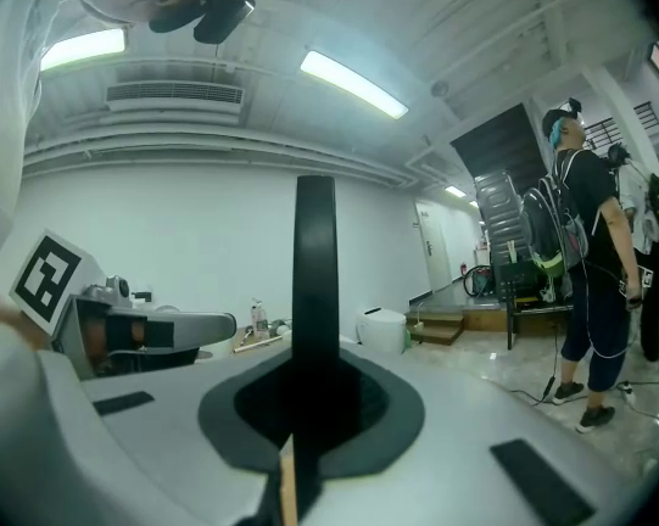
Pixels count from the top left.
How far does the surface at x=341, y=152 sit from the surface at x=204, y=295 in metres? Number only.
Answer: 2.22
How far does the surface at x=468, y=257 sit from the surface at x=195, y=330 in metres? Number only.
Answer: 6.76
How far does the surface at x=156, y=247 sit from the surface at x=177, y=272 in metres? Number only.
Answer: 0.31
Which is at a greater distance from the camera, the surface at x=341, y=152 or the surface at x=156, y=247?
Answer: surface at x=341, y=152
Camera distance of the surface at x=177, y=272 in metres? Number only.
Answer: 1.38
Say how much deeper the surface at x=204, y=295 sits than the surface at x=195, y=330. (in metres) Number only.
Answer: 1.37
What's the z-distance of the surface at x=154, y=161 from the camera in metres? Number only.
Answer: 1.24
the depth at the surface at x=468, y=257 in metres? Number only.
Answer: 5.15
